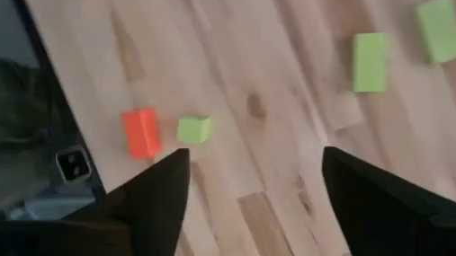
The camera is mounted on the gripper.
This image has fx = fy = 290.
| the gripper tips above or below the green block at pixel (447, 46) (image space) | below |
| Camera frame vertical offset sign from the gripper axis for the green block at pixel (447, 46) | up |
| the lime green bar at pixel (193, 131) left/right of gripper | left |
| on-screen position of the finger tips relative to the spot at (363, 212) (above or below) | above |
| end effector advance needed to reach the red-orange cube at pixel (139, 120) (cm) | 24 |
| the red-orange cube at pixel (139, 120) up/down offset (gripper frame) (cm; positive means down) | 9 |
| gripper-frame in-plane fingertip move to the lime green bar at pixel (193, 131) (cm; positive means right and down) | [-6, 9] |
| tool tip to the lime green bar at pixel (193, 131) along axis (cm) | 22 |
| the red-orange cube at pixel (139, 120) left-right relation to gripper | left |
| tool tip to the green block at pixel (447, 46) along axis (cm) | 20 |
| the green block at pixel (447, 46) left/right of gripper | right |
